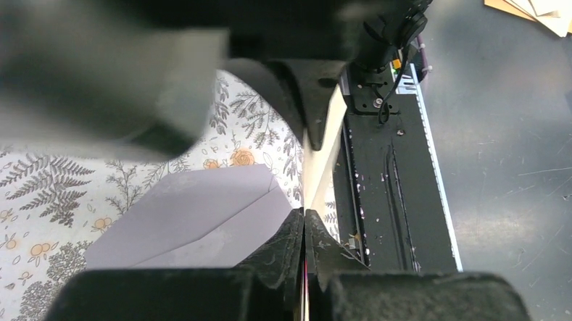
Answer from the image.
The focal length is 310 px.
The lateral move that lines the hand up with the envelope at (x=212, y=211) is 4.4 inches to the left.
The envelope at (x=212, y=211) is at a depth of 14.3 inches.
